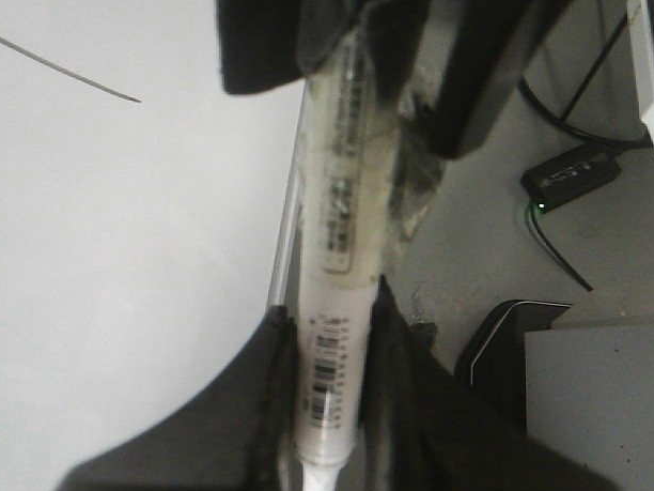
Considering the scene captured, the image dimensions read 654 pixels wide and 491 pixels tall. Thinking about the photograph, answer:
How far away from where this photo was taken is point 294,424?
109mm

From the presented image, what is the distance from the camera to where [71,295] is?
293 mm

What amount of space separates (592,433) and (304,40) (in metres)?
0.714

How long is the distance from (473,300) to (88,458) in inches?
34.99

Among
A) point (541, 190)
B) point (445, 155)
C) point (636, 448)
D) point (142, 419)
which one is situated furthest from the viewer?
point (541, 190)

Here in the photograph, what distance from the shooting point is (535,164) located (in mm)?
1179

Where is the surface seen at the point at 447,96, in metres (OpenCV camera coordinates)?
(0.018, -0.022, 0.076)

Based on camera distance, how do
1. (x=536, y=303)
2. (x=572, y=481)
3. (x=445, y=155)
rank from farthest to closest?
(x=536, y=303), (x=445, y=155), (x=572, y=481)

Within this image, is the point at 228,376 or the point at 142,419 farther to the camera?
the point at 142,419

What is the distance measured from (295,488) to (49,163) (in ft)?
0.827

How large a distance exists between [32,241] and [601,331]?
65.1 centimetres

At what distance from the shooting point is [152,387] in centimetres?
32.9

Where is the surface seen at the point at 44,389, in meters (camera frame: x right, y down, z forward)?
(-0.146, 0.074, 0.279)

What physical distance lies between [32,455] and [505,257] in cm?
98.6

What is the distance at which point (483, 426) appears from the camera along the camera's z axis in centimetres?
7.4

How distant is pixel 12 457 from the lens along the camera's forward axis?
0.866ft

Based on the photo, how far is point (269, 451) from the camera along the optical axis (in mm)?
69

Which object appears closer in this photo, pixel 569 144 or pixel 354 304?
pixel 354 304

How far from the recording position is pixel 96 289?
305 mm

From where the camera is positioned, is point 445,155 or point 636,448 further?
point 636,448

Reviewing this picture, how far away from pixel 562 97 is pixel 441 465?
1.347m

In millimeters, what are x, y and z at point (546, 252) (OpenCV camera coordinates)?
(460, 15, 1099)

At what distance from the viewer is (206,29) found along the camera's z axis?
0.385 metres
